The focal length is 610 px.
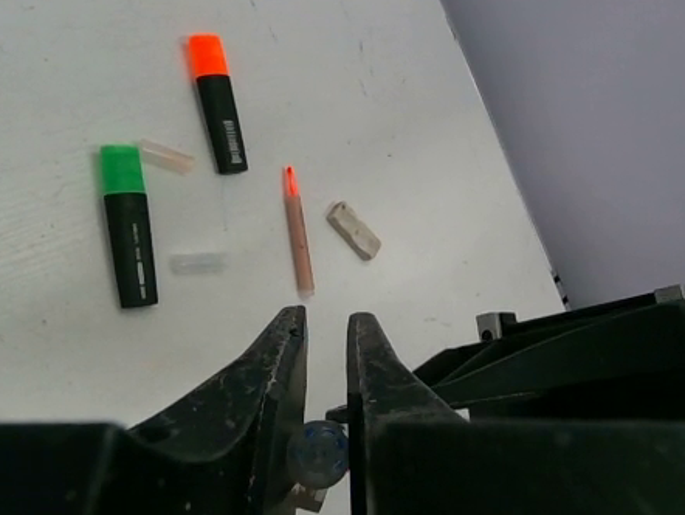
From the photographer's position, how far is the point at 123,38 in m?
0.424

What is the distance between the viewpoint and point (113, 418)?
1.219 feet

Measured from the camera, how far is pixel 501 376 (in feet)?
0.667

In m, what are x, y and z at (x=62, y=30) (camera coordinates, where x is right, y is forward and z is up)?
(-0.183, 0.397, 0.149)

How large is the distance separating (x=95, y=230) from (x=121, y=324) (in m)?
0.062

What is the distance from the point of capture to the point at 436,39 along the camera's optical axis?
0.675m

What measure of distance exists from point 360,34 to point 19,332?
41.0cm

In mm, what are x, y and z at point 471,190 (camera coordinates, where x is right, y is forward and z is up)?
(142, 663, 74)

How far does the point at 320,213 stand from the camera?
1.686ft

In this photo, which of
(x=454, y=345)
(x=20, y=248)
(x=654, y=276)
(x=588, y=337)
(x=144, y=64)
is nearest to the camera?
(x=588, y=337)

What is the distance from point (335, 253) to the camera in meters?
0.516

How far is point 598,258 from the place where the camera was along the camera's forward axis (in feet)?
2.484

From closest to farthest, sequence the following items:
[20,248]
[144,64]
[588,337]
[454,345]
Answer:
1. [588,337]
2. [20,248]
3. [144,64]
4. [454,345]

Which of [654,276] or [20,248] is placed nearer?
[20,248]

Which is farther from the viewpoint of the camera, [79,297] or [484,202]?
[484,202]

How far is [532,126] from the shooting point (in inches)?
29.28

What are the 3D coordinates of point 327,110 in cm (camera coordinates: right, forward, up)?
(-1.3, 54.3, 13.1)

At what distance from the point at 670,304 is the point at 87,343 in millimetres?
318

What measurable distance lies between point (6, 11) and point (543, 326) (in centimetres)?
36.6

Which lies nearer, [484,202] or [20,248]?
[20,248]

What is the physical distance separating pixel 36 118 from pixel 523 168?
57.8 cm

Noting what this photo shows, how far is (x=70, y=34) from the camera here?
15.75 inches

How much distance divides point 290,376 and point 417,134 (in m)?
0.539
